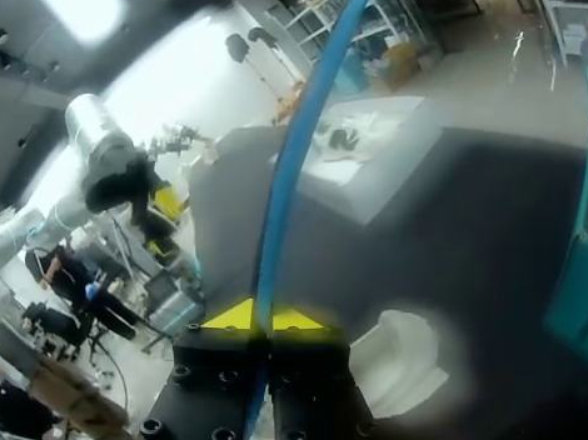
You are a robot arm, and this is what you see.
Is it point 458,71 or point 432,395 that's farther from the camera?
point 458,71
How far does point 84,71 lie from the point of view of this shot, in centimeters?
287
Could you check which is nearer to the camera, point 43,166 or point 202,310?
point 202,310
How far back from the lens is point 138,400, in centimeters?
152
